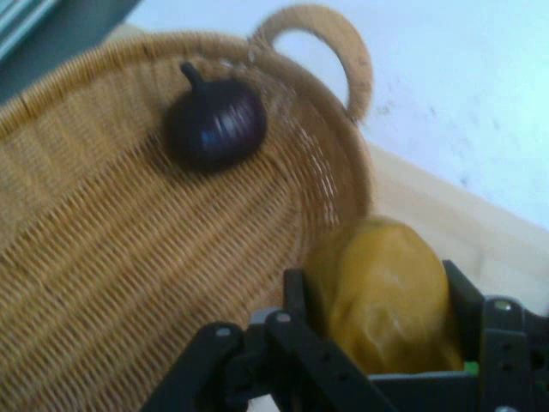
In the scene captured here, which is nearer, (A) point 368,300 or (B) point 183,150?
(A) point 368,300

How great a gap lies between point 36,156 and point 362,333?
1.084 feet

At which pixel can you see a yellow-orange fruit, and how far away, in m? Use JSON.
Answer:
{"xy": [383, 296], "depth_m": 0.152}

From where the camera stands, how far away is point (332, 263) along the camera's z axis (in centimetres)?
16.5

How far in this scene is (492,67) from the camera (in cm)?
48.8

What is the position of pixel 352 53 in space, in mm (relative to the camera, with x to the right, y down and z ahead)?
(52, -102, 351)

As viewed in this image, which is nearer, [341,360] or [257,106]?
[341,360]

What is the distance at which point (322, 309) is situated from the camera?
6.17 inches

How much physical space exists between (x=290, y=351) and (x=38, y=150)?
340 millimetres

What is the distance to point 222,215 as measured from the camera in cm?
41.4

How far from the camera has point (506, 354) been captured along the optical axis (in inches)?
4.34

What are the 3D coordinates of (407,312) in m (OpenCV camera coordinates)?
(0.039, 0.031, 0.152)

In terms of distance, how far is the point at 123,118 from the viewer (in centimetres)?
42.5

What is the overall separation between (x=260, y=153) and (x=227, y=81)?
0.071m

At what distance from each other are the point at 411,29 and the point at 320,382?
46.0 centimetres

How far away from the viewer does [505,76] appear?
1.595 feet

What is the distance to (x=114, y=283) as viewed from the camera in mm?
388

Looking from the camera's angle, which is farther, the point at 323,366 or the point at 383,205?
the point at 383,205
